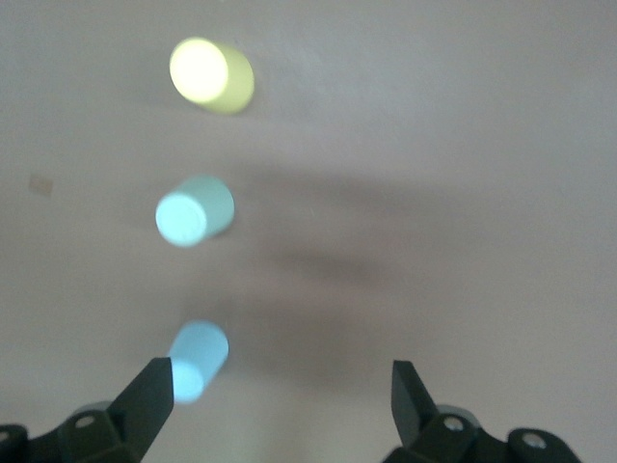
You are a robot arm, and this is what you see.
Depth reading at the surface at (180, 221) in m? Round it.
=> Approximately 0.38 metres.
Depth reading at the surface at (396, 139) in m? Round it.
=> Approximately 0.44 metres.
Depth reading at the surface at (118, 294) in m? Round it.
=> Approximately 0.52 metres.
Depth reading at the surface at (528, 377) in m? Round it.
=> Approximately 0.52 metres.
